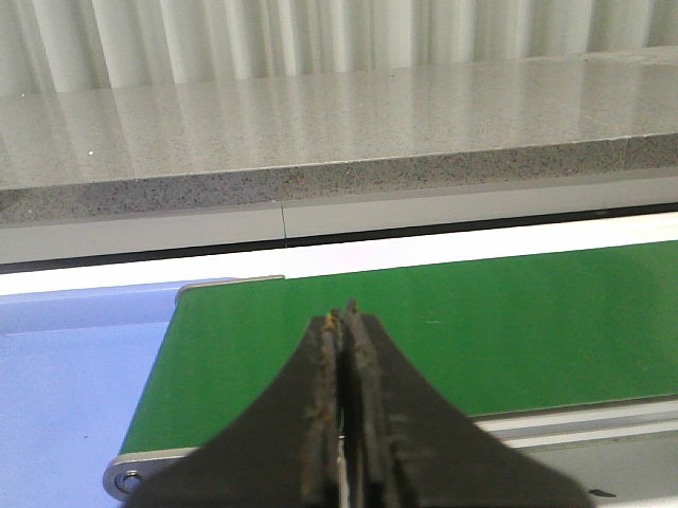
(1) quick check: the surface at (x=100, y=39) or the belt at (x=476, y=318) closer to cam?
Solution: The belt at (x=476, y=318).
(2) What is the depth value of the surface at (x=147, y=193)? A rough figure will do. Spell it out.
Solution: Five hundred thirty-six millimetres.
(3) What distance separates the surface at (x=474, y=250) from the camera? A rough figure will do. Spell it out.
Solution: Five hundred thirty-four millimetres.
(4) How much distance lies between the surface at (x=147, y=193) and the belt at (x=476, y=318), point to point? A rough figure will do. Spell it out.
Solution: Three hundred sixty-four millimetres.
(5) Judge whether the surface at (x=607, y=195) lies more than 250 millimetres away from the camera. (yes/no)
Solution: Yes.
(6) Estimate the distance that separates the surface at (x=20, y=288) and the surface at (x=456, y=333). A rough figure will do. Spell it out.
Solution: Four hundred thirty millimetres.
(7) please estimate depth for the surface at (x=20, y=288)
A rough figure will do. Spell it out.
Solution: Five hundred thirteen millimetres.
